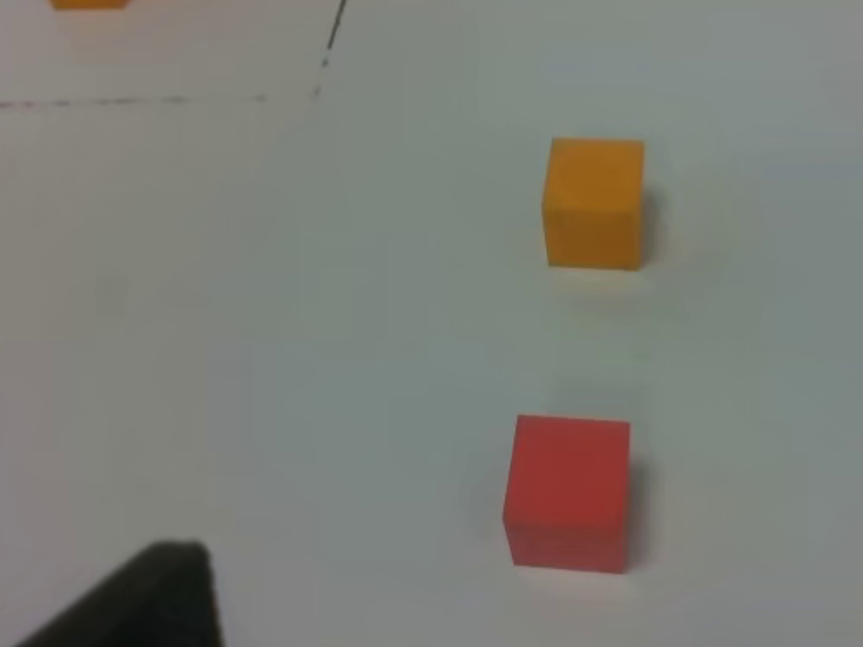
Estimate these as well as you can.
Going from the bottom of the image toward the top, which do you get to later: the orange block seen at (595,175) or the red cube seen at (564,516)?
Answer: the orange block
For a loop over y counting up from 0 in top-left-origin pixel coordinates, which is reached first, the red cube seen at (564,516) or the orange block seen at (595,175)?
Answer: the orange block
Suppose two grippers wait at opposite side edges of the image. Which one, left or right, has the longer reach to the red cube seen at (564,516)?
Answer: left
If you counted objects on each side of the photo's vertical midline, which side's count, left or right, would leave out the red cube seen at (564,516)?
Answer: left
